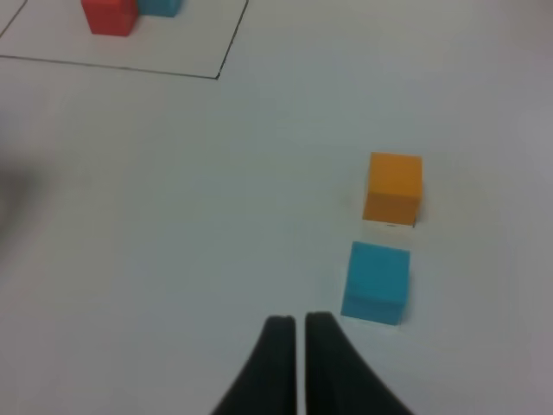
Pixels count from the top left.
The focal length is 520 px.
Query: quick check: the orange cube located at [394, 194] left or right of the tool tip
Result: right
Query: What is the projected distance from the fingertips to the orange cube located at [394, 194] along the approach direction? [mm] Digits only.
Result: 268
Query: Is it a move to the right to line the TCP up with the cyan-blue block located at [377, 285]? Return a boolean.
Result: True
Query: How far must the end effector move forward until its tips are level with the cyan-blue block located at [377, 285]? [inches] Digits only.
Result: 8.1
